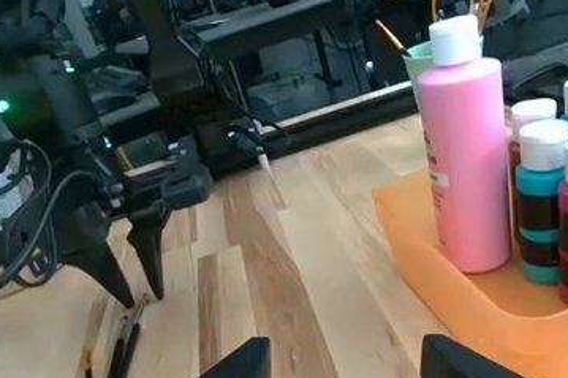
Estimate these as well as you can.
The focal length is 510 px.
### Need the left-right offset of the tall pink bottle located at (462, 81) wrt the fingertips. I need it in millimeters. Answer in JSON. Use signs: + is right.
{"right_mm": 79}

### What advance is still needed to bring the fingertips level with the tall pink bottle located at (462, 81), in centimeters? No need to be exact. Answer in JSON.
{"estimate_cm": 22}

